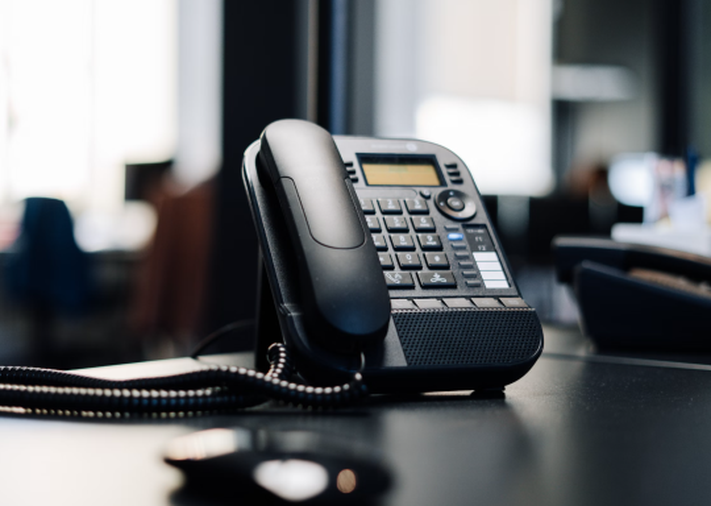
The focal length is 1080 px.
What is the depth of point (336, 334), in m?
0.67
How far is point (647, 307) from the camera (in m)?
0.95
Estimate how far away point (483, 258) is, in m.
0.77
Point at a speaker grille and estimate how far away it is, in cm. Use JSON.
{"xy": [468, 336], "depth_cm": 71.2}
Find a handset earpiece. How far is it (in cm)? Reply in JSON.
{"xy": [325, 236], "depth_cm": 70.6}
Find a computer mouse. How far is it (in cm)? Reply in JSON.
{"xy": [278, 465], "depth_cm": 55.2}
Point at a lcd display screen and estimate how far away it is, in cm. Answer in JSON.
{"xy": [400, 171], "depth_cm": 80.8}
